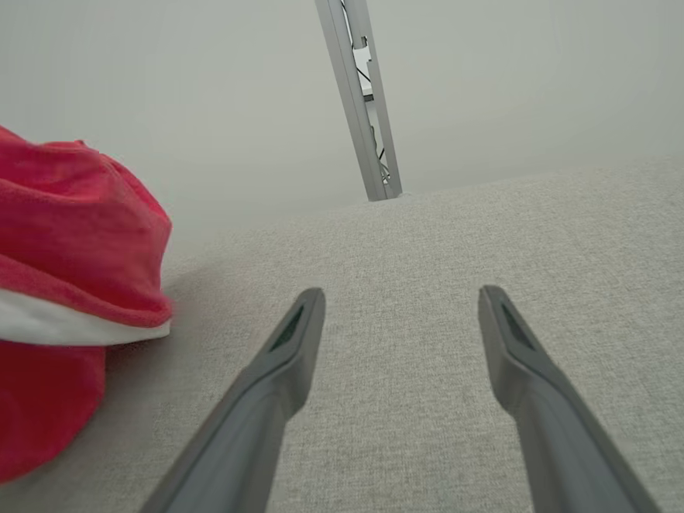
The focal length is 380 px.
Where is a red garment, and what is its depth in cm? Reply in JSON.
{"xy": [36, 227], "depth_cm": 16.3}
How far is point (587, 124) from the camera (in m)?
0.636
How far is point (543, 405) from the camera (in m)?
0.069
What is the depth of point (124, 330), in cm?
19.6
